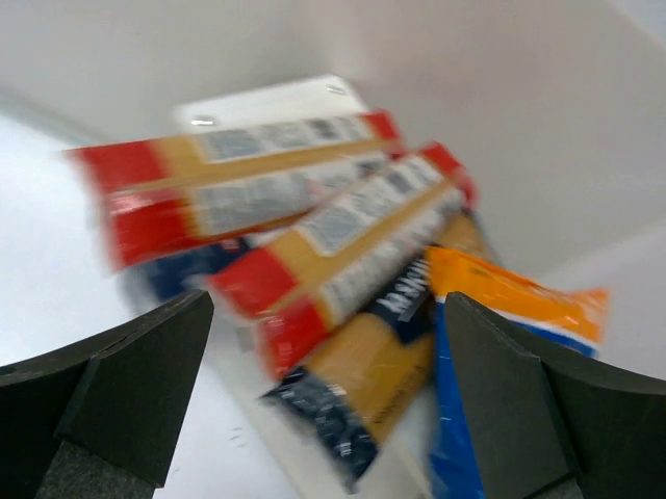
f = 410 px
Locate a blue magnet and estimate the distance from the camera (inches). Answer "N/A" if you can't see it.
N/A
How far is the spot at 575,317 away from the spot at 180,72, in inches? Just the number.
19.8
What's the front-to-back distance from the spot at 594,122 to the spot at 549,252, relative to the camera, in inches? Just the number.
6.7
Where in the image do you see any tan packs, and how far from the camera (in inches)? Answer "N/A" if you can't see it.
353,224, 12.5 inches
